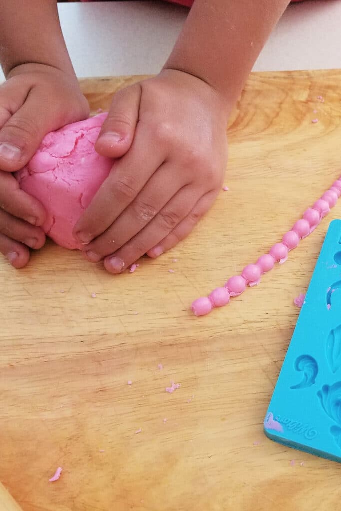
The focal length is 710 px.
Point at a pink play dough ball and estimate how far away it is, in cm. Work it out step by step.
Location: (66, 176)
Edge pixels: (52, 238), (81, 121)
Size in the image = √((81 − 52)² + (238 − 121)²) = 121 px
Actual size ≈ 7.2 cm
Depth = focal length × actual size / size in the image = 710 × 7.2 / 121 = 42.2 cm
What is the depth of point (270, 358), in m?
0.400
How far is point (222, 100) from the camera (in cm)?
45.7
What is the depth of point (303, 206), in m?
0.460
